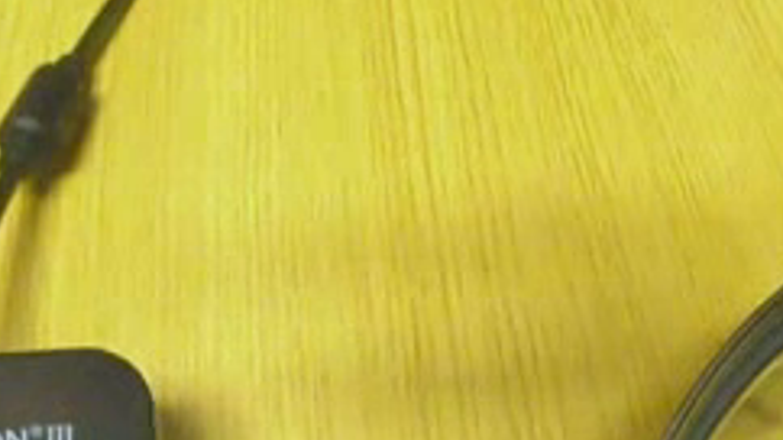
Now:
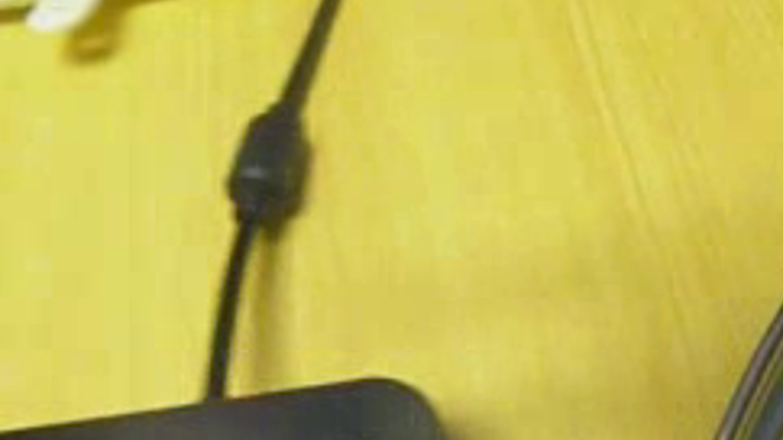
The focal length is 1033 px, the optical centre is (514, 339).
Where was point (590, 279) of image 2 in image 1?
[357, 264]
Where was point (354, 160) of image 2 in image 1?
[138, 120]
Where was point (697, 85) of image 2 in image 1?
[509, 74]
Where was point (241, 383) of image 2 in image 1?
out of view
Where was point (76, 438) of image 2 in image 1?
out of view
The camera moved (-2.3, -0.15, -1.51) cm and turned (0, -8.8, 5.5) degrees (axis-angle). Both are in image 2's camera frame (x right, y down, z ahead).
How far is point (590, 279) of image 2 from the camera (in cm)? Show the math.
In image 1: (357, 264)
Lens distortion: too large to triangulate
Depth by eye ≈ 28.7 cm
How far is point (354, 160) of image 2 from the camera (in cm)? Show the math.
In image 1: (138, 120)
Lens distortion: too large to triangulate
Depth by eye ≈ 31.1 cm
